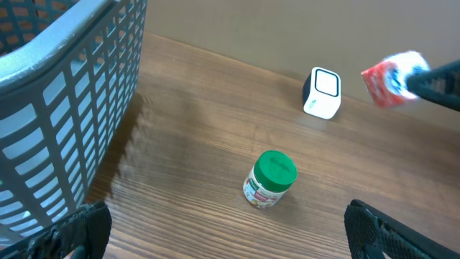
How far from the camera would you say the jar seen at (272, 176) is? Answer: 14.0in.
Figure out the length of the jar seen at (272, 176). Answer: 4.1in.
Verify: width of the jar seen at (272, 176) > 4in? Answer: No.
